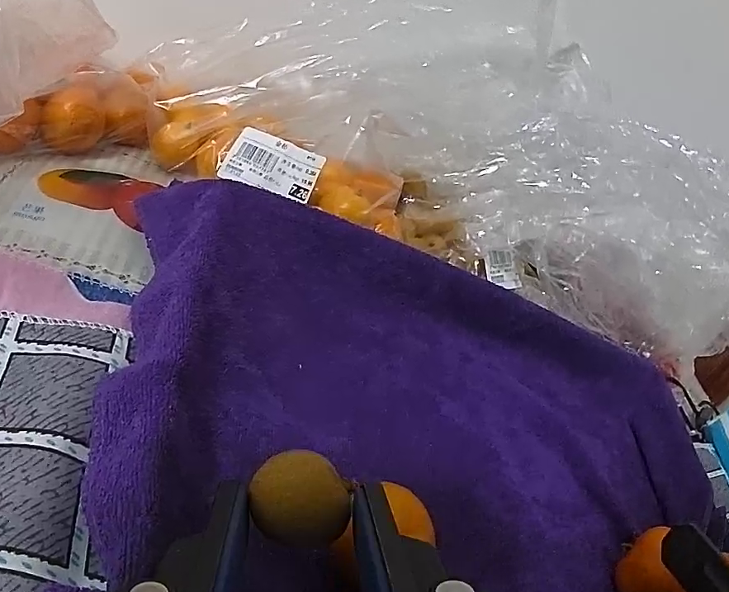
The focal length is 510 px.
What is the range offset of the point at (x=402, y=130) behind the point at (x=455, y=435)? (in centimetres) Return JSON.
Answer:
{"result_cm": 8.9}
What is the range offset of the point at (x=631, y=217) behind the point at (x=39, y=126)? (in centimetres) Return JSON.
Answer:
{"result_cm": 7.5}
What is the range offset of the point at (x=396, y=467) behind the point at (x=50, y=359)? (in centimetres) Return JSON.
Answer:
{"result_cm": 4.2}
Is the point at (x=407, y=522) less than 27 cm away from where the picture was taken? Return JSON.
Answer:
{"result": true}
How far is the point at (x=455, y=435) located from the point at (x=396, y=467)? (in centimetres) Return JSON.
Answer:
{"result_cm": 4.2}
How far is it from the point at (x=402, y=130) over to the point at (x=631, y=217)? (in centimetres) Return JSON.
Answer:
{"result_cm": 16.1}
